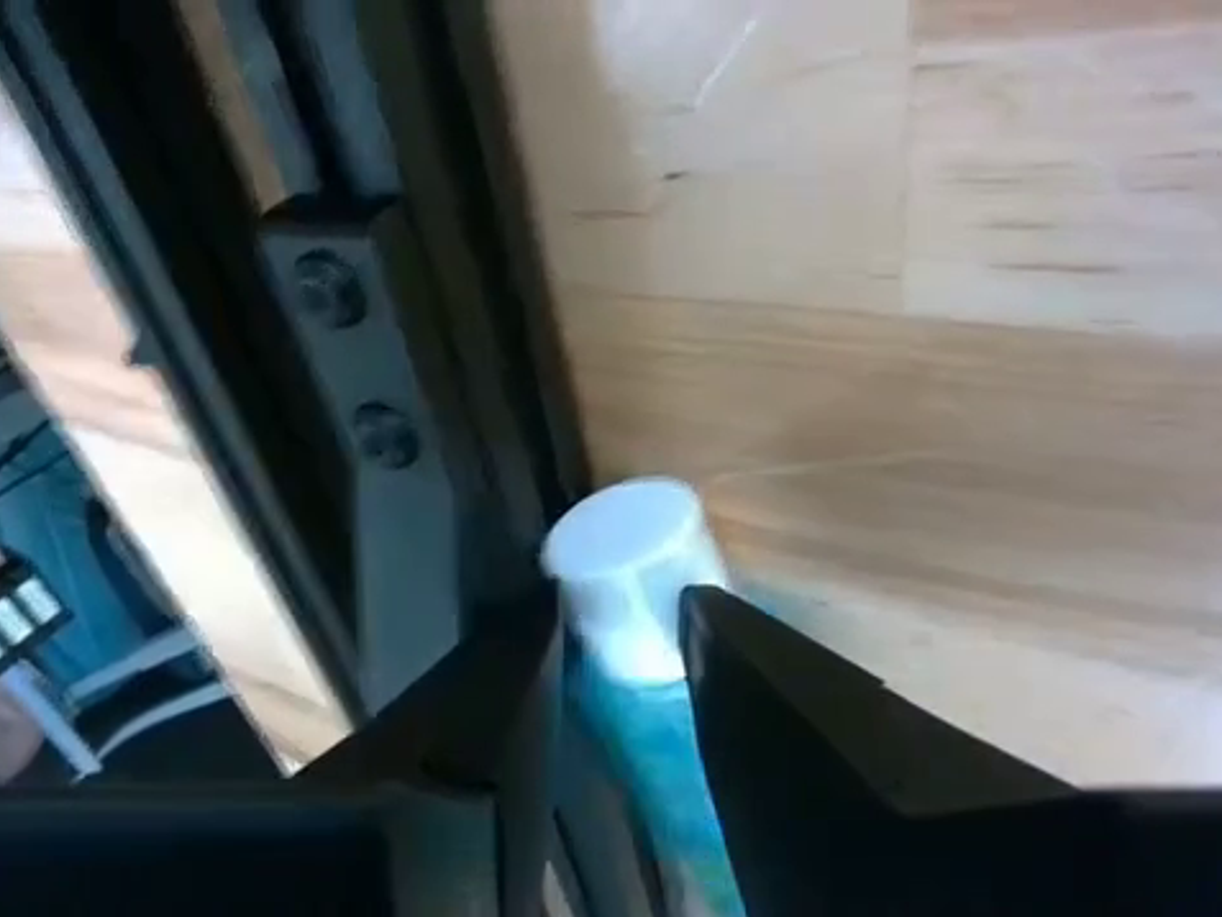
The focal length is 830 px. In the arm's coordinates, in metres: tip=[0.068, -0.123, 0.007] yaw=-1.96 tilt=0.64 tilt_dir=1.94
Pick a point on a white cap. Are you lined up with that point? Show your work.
White cap: pixel (623, 544)
Going straight down, the gripper lands at: (624, 613)
Gap right in the image ≈ -0.002 m
Gap up in the image ≈ 0.009 m
Image right, in the arm's axes = (cos(yaw), sin(yaw)) = (cos(-1.96), sin(-1.96)) = (-0.379, -0.925)
Image up, in the arm's axes = (-sin(yaw), cos(yaw)) = (0.925, -0.379)
Move = gap right × image right + gap up × image up = -0.002 × (-0.379, -0.925) + 0.009 × (0.925, -0.379) = (0.009, -0.002) m
Goal = tip + move = (0.068, -0.123) + (0.009, -0.002) = (0.077, -0.125) m
Length of the move = √(0.009² + (-0.002)²) = 0.009 m
Lined up (within 0.02 m)? 0.009 < 0.02, so yes
